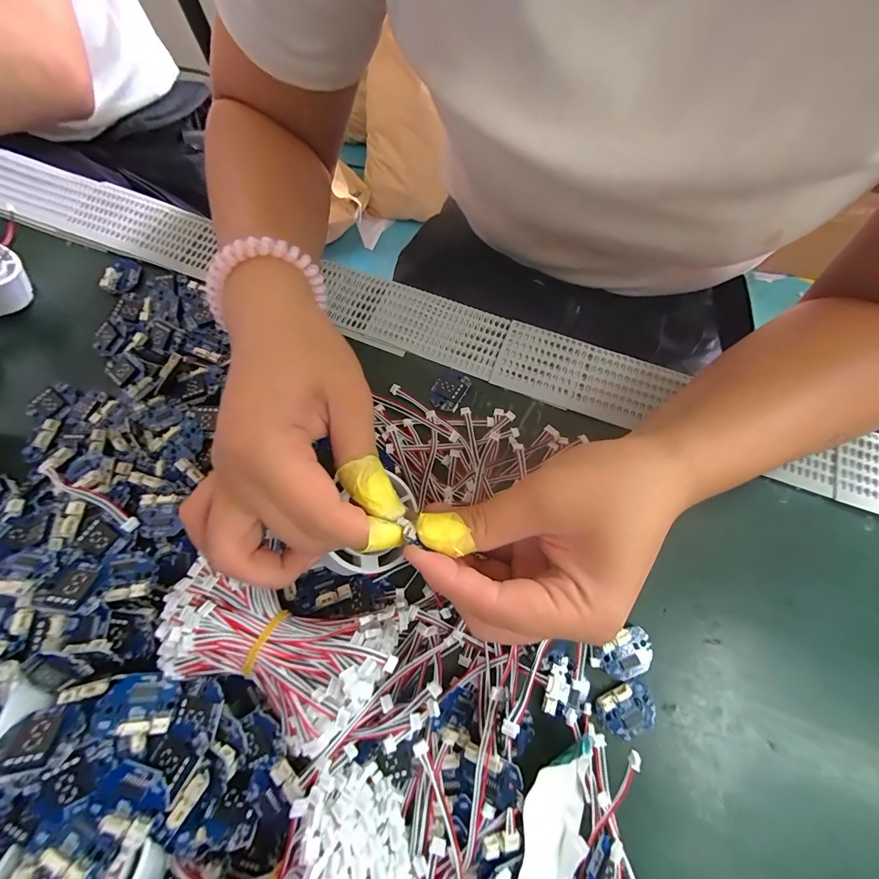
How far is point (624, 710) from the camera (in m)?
0.186
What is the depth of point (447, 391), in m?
0.245
